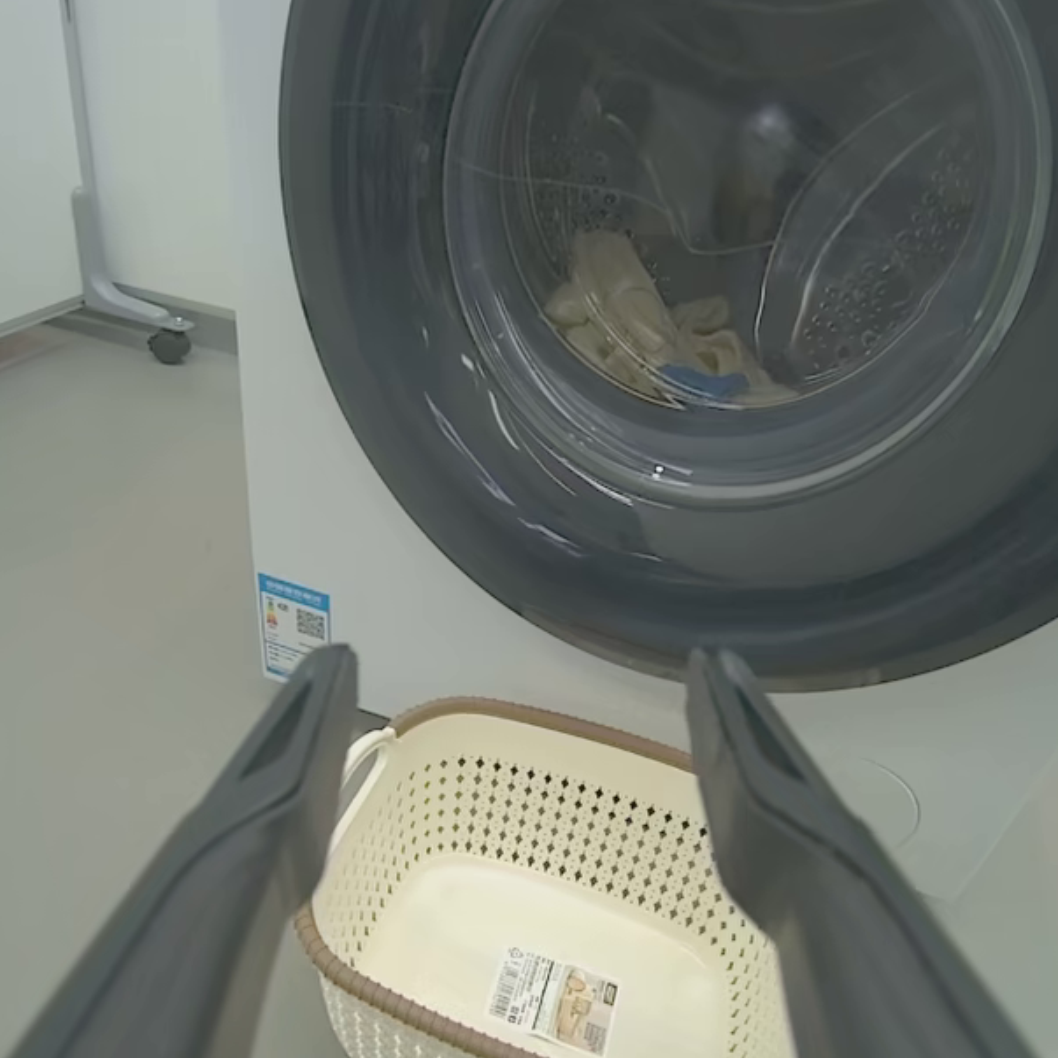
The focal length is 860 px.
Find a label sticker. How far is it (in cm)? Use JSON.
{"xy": [550, 993], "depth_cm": 57.0}
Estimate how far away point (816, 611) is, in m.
0.466
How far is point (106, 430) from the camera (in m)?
1.185
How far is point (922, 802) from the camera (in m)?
0.598
